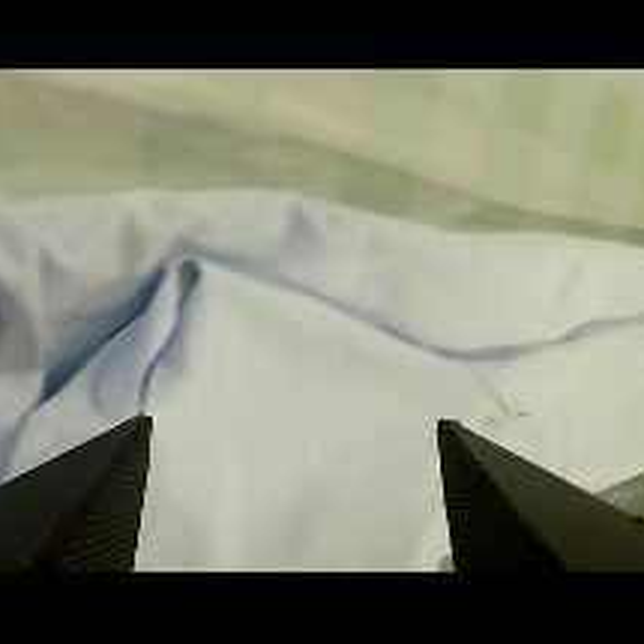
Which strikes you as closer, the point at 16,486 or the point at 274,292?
the point at 16,486

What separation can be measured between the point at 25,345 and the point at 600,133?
298 millimetres

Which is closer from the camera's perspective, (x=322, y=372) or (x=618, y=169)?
(x=322, y=372)

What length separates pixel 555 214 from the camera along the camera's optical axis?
1.178ft

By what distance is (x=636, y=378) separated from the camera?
0.489 m

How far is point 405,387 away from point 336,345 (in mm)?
52

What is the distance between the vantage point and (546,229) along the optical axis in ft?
1.174

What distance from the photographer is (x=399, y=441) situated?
327mm

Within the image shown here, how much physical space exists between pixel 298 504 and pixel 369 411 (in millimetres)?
49

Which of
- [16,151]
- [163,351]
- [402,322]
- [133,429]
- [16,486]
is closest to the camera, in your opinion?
[16,486]

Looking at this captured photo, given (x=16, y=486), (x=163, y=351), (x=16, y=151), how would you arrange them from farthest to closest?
(x=163, y=351), (x=16, y=151), (x=16, y=486)

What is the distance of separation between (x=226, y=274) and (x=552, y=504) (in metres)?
0.165

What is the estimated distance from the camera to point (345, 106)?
0.816 ft

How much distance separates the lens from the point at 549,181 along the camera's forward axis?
1.141 feet

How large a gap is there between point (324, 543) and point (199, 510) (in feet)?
0.250

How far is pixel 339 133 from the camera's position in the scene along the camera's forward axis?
9.86 inches

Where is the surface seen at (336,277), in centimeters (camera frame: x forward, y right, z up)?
(27.0, 0.6, 1.7)

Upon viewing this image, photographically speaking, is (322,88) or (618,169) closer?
(322,88)

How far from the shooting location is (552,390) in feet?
1.352

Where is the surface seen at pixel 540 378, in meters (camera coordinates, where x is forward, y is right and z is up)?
(0.398, 0.120, -0.031)

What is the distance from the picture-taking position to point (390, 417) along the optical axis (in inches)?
12.51

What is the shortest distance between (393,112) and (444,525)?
0.215 meters

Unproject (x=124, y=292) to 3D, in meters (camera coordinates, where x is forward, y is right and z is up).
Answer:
(0.213, -0.059, 0.009)
